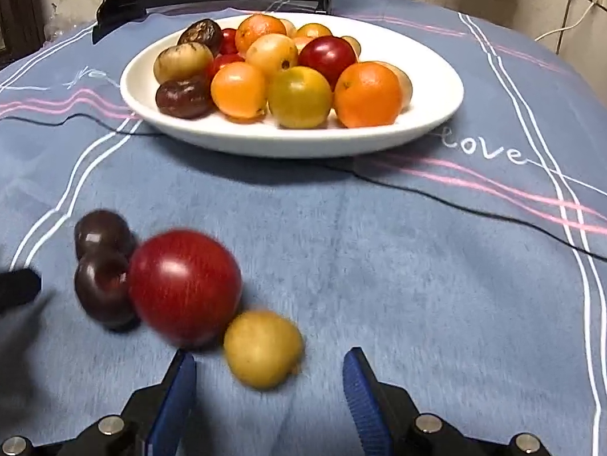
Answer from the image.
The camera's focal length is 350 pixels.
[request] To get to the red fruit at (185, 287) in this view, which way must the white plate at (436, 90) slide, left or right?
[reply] left
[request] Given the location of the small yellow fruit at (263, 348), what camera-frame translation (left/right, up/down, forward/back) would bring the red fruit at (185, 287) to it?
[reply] right: 2.5 cm, down: 1.9 cm, forward: 0.1 cm
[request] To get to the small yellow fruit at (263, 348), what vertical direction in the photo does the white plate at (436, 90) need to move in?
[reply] down
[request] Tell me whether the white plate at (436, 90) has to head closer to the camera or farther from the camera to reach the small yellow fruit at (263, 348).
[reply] closer
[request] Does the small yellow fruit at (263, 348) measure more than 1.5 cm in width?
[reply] yes
